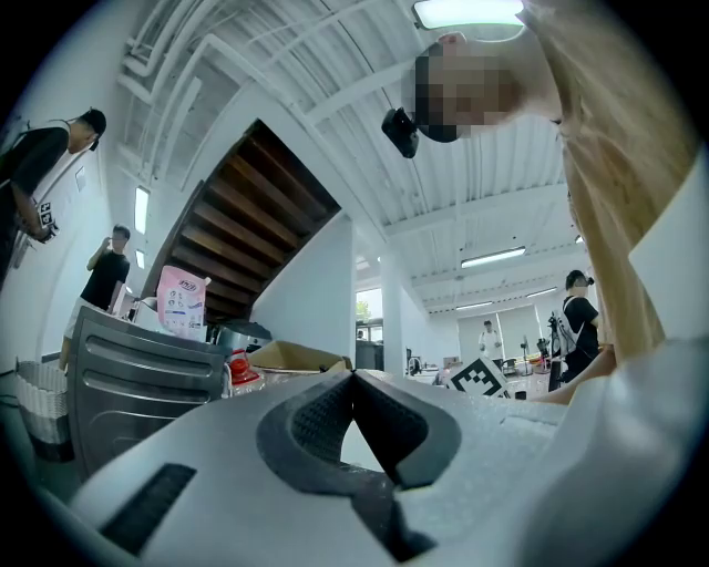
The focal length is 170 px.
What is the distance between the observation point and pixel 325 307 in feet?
5.456

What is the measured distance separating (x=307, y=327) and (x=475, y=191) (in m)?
2.653

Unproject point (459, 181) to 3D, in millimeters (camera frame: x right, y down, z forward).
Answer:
(1239, -1269, 1643)

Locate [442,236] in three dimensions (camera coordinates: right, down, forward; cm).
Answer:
(141.8, -81.6, 252.8)

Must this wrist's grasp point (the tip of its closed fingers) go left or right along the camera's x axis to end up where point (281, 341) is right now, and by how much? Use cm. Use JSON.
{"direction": "left", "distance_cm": 52.0}

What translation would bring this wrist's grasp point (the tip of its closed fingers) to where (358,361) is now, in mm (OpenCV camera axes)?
(10, 708, 1479)

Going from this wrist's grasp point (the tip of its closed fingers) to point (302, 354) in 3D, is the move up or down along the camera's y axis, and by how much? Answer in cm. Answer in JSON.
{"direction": "down", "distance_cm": 38.3}

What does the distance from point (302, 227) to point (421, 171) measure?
1.531 meters

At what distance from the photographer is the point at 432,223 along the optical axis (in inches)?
81.40

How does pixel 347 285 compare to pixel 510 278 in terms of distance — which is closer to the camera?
pixel 347 285

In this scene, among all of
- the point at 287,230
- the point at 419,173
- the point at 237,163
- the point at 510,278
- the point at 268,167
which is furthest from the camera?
the point at 510,278

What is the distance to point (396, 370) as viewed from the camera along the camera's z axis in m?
1.962

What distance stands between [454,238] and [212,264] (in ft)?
11.689

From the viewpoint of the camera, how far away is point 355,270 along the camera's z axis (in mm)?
1755

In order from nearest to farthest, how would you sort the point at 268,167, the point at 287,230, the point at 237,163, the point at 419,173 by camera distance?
1. the point at 237,163
2. the point at 268,167
3. the point at 419,173
4. the point at 287,230

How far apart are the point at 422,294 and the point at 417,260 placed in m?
1.514

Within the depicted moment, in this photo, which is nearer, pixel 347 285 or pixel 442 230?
pixel 347 285

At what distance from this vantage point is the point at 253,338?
1.389m

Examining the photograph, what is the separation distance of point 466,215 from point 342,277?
71.44 inches

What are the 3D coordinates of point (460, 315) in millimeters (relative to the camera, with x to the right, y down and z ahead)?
(3058, 868, 4446)

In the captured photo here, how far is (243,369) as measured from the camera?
21.81 inches

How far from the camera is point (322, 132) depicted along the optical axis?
4.032 ft

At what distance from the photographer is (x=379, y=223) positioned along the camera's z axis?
219.7cm

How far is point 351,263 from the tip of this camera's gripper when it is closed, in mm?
1648

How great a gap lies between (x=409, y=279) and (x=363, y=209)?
2.441 metres

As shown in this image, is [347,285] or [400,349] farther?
[400,349]

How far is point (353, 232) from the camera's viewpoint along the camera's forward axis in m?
1.941
